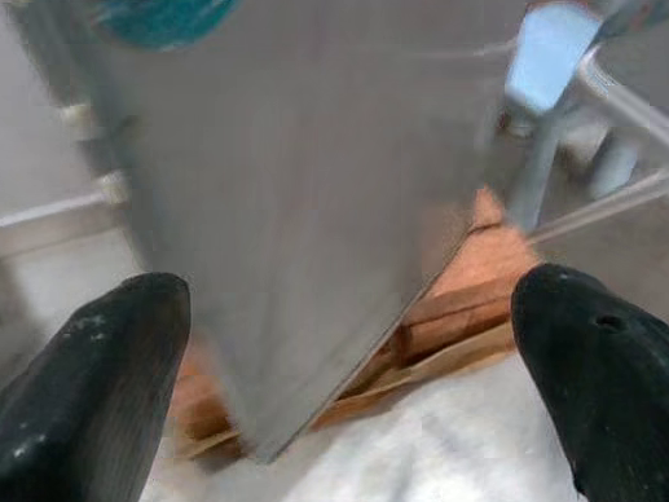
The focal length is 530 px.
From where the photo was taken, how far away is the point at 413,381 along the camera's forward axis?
801mm

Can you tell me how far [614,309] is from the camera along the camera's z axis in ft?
0.254

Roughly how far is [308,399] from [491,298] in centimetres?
31.6

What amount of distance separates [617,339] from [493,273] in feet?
2.283

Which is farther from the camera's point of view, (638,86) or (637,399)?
(638,86)

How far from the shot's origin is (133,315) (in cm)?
7.4

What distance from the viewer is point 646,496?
6.5 cm

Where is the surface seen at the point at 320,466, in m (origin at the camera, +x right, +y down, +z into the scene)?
(-0.022, 0.320, 0.767)

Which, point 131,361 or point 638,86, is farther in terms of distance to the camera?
point 638,86

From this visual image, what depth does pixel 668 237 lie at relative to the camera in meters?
0.980

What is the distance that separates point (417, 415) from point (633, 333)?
30.76 inches

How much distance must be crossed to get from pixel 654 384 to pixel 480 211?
744mm

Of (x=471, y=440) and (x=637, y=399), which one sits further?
(x=471, y=440)

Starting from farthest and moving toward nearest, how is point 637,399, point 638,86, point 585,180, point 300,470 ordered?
1. point 585,180
2. point 300,470
3. point 638,86
4. point 637,399

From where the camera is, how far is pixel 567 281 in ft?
0.291

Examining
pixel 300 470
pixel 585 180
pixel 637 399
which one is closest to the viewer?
pixel 637 399

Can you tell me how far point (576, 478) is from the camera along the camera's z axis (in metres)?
0.079

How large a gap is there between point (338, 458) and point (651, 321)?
0.762 m

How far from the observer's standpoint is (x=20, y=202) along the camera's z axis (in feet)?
3.147

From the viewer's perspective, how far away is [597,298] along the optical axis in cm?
8.2

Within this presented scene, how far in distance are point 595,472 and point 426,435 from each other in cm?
76.4

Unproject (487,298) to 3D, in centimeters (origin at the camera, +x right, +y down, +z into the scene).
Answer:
(21.8, 6.8, 75.8)

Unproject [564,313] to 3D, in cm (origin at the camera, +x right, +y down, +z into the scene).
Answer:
(3.6, 1.0, 8.2)
